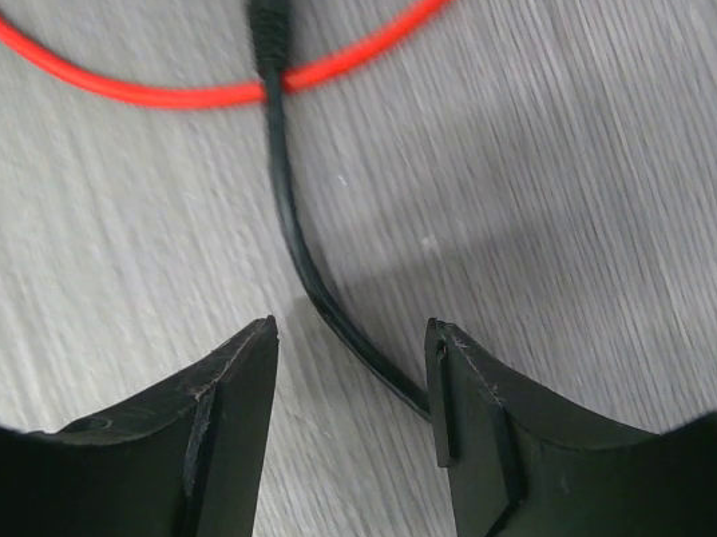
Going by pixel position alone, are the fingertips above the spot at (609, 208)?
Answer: no
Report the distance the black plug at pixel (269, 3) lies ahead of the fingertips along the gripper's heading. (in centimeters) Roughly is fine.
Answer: about 7 centimeters
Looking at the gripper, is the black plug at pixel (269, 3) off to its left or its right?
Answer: left
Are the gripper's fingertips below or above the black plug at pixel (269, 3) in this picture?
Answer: below
